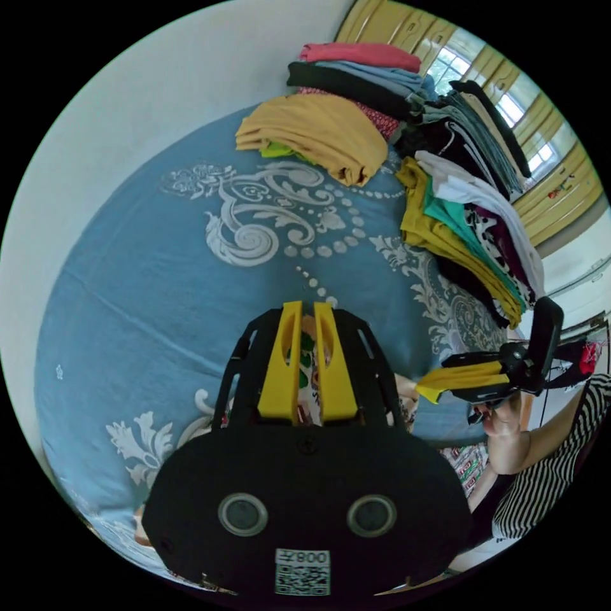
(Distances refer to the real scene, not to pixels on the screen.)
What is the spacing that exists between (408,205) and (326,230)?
0.173 metres

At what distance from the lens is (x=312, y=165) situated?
250mm

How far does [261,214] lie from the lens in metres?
0.201

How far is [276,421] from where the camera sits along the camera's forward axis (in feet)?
0.198

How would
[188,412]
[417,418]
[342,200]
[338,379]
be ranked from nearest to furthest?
[338,379]
[188,412]
[417,418]
[342,200]

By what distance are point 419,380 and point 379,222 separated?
232 millimetres

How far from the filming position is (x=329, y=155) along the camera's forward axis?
0.697ft

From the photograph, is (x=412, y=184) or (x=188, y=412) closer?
(x=188, y=412)

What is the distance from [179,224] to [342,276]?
0.211 meters

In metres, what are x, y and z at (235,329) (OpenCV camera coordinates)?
(-0.069, 0.017, 0.163)

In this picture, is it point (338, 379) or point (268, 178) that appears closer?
point (338, 379)

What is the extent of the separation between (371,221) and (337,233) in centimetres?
7.0

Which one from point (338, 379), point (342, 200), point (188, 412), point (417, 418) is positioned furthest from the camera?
point (342, 200)

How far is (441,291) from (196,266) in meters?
0.340

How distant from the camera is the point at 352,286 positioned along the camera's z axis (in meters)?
0.203

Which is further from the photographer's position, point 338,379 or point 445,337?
point 445,337

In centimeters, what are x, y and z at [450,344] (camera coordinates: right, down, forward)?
(21.6, 5.1, 21.8)

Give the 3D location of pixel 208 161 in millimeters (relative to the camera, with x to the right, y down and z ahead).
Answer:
(-165, -247, 208)

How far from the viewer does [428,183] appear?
0.792ft

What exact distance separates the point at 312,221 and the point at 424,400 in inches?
10.89

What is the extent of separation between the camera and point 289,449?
0.045 m

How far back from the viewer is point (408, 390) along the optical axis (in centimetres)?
17.3

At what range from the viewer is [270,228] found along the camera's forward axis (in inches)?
7.84
